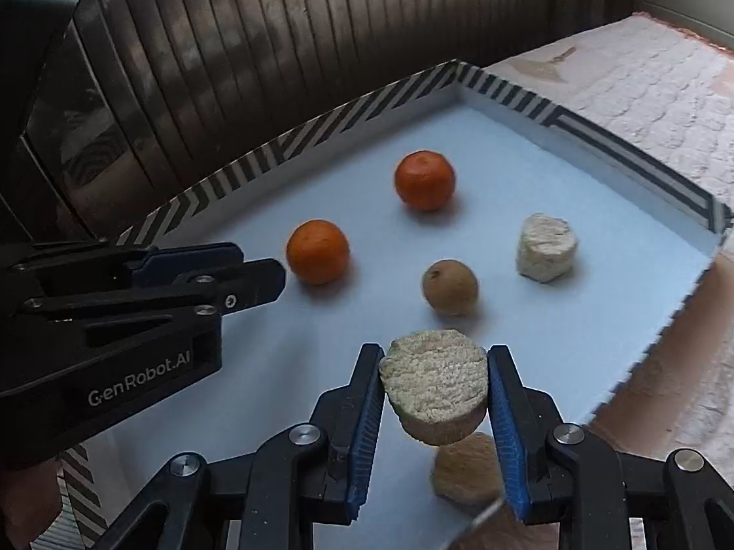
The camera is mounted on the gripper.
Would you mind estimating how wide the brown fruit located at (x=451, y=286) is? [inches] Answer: That'd be about 1 in.
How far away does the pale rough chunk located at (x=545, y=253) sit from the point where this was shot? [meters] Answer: It's roughly 0.18 m from the lens.
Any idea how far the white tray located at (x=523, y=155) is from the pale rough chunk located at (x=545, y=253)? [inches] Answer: Just about 4 in.
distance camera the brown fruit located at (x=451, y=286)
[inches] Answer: Depth: 7 in.
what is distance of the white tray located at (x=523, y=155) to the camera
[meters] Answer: 0.25 m or so.
